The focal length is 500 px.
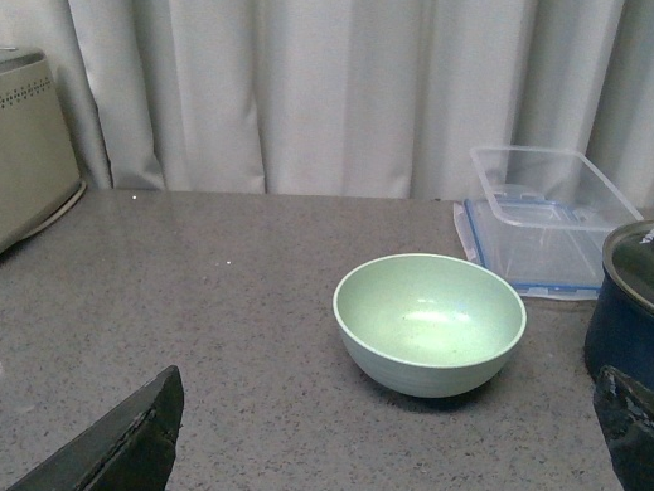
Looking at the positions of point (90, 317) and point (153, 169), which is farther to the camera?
point (153, 169)

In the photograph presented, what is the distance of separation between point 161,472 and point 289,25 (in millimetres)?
572

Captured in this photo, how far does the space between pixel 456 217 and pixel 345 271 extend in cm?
17.1

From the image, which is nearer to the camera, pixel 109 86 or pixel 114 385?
pixel 114 385

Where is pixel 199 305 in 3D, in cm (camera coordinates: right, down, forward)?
(-11.7, 5.5, 46.4)

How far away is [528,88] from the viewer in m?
0.62

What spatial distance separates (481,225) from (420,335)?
0.18 metres

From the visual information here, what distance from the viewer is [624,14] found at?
22.48 inches

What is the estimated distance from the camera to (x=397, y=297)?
0.41 meters

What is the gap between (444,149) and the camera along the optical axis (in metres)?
0.65

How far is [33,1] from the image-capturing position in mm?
599

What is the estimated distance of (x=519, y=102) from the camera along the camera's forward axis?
616 millimetres

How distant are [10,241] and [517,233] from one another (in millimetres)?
518

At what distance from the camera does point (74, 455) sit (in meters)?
0.07

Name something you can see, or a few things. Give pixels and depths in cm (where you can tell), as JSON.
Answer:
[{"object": "clear plastic container", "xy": [539, 215]}, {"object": "green bowl", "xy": [429, 324], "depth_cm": 41.0}]

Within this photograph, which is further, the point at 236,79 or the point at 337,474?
the point at 236,79

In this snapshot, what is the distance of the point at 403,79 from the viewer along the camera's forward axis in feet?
1.96

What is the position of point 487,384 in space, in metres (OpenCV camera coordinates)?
(0.118, 0.103, 0.364)
